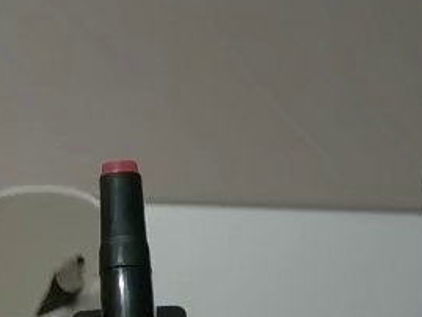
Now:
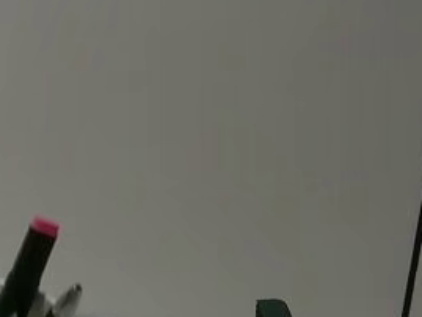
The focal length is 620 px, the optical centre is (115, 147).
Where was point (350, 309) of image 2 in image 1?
[384, 158]
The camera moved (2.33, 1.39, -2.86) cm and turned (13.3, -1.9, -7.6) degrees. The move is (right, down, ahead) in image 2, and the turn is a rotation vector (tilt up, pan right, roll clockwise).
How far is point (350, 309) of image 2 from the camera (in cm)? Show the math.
In image 1: (384, 158)
Lens distortion: small
Corrected for the turn = (384, 158) rotated by (-13.3, 1.9, 7.6) degrees = (406, 346)
Disparity in x = 406 - 350 = 56 px
Pixels from centre = 406 - 115 = 291 px
Depth = (focal length * move right - pixels from centre * move ahead) / disparity = (620 * 2.33 - 291 * (-2.86)) / 56 = (1444.6 - (-832.26)) / 56 = 2276.86 / 56 = 40.7 cm
